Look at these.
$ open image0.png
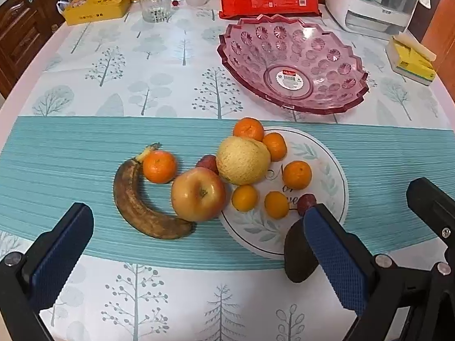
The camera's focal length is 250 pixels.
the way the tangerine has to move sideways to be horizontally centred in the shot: right.
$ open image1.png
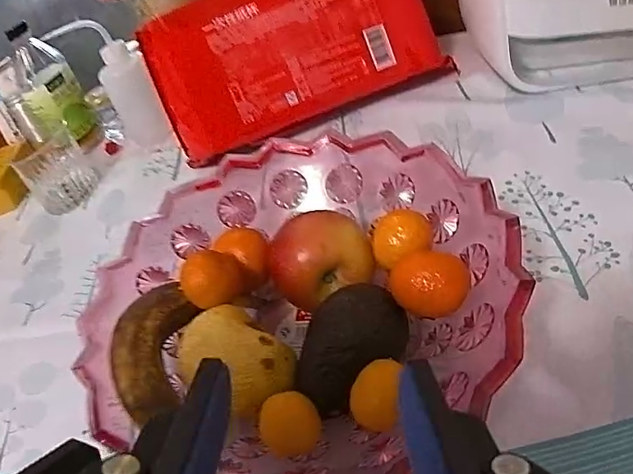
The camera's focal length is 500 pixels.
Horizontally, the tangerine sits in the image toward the right.
